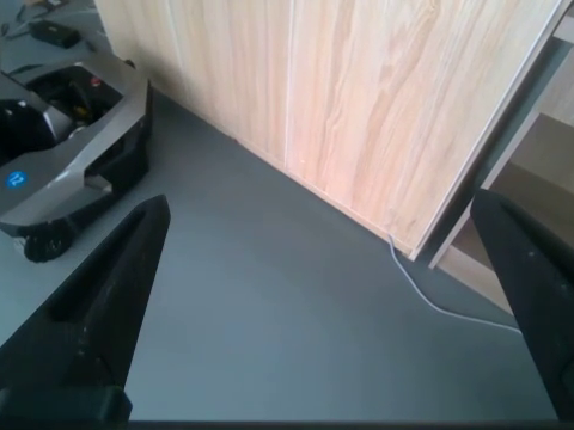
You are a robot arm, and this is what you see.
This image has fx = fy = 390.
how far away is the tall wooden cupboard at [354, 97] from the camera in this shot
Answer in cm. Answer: That's 76.7 cm.
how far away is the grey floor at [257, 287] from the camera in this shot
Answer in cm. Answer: That's 97.7 cm.
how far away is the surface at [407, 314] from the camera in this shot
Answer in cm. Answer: That's 97.4 cm.
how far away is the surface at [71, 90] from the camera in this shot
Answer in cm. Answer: That's 98.2 cm.
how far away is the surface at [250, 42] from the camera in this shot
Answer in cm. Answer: That's 84.3 cm.
